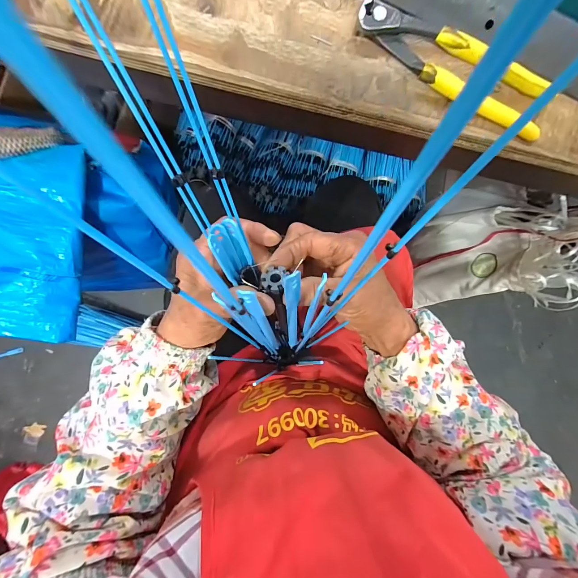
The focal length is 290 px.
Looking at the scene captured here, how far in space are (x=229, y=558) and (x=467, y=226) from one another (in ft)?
2.055

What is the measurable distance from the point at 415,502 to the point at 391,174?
0.821 m

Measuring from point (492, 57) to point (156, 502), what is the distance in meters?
0.364

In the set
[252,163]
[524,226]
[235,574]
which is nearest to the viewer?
[235,574]

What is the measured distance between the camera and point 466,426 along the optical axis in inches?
10.09

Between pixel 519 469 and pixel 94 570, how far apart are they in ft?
1.134

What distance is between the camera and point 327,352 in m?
0.380

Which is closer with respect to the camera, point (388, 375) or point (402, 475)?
point (402, 475)

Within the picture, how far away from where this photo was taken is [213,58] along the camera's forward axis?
0.703 ft

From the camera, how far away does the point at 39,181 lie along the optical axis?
40.5 cm

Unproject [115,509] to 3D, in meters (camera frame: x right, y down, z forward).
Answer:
(-0.137, 0.175, 0.242)

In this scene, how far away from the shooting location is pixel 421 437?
27.1cm

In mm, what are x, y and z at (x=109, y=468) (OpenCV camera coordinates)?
(-141, 142, 240)

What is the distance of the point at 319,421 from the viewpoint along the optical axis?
0.286 meters

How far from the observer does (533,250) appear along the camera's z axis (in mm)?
485

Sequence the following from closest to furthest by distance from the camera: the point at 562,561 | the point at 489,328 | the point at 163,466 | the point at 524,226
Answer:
1. the point at 562,561
2. the point at 163,466
3. the point at 524,226
4. the point at 489,328

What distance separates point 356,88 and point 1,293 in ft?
1.603

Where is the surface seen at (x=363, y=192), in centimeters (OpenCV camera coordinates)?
(9.0, -11.4, 34.4)

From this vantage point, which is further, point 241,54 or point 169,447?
point 169,447

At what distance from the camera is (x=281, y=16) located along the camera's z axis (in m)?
0.222

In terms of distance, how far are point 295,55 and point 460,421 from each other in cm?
32.9

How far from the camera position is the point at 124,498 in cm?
25.0

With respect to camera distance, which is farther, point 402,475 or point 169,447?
point 169,447
